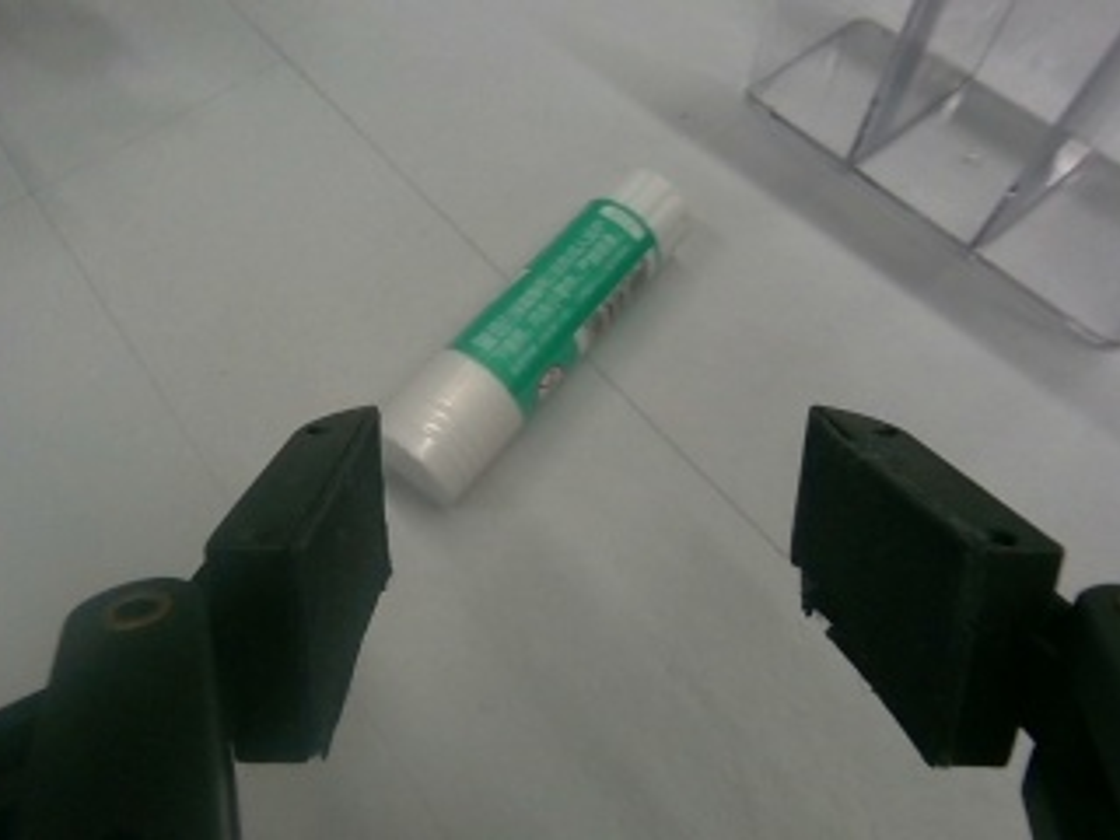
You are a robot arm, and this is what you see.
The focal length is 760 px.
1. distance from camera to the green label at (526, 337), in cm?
17 centimetres
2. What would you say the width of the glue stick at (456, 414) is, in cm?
2 centimetres
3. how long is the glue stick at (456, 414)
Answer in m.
0.10 metres
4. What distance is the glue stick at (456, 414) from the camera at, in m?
0.16 metres
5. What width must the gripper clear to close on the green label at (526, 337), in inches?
1 inch
